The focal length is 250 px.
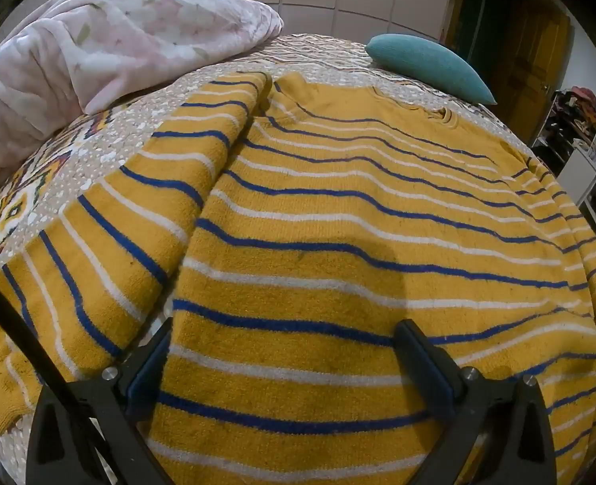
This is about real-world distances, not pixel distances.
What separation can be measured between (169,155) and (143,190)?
0.032 m

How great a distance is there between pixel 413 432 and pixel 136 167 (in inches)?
8.73

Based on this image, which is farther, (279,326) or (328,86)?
(328,86)

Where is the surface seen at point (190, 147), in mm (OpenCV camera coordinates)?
(-69, -62, 140)

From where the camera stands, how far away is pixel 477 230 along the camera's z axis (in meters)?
0.144

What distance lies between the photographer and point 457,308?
0.350 ft

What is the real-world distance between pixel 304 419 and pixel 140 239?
108 millimetres

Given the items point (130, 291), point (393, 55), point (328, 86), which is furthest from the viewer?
point (393, 55)

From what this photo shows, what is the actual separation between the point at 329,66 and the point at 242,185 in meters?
0.504

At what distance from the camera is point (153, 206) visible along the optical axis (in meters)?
0.116

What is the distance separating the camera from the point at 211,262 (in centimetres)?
10.7

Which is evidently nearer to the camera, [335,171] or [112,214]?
[112,214]

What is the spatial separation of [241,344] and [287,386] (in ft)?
0.078

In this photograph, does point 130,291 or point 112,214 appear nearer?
point 130,291

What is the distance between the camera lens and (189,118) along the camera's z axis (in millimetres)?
162

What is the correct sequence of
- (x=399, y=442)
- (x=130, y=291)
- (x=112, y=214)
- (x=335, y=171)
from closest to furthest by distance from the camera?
(x=399, y=442) → (x=130, y=291) → (x=112, y=214) → (x=335, y=171)

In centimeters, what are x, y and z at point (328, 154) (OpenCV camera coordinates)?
(2.3, -6.6, 17.5)

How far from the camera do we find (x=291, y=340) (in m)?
0.089

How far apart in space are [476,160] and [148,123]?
374mm

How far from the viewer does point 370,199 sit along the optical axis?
0.473 feet

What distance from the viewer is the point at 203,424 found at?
0.064 metres

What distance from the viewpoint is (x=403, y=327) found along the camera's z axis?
0.309 feet

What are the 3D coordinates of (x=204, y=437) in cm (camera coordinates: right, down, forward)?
(-3.3, 6.9, 6.1)
